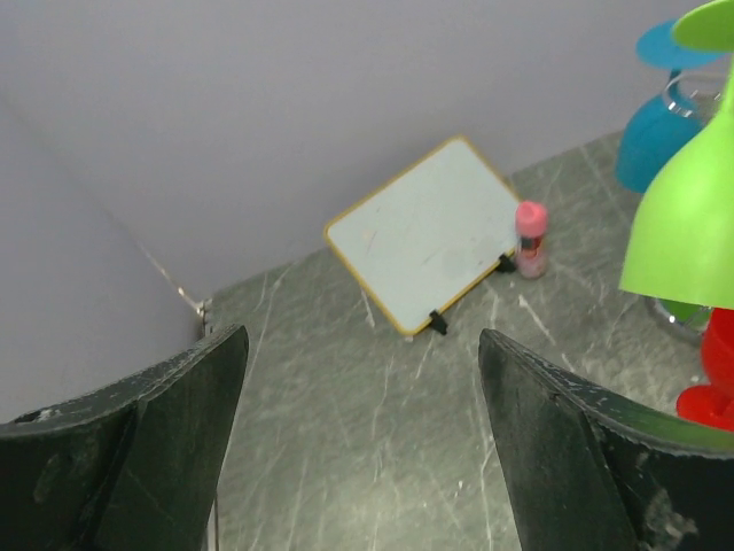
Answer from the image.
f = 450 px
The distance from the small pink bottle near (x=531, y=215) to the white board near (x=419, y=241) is 6.7 inches.
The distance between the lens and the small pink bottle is 23.8 inches.
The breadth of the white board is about 8.2 inches.
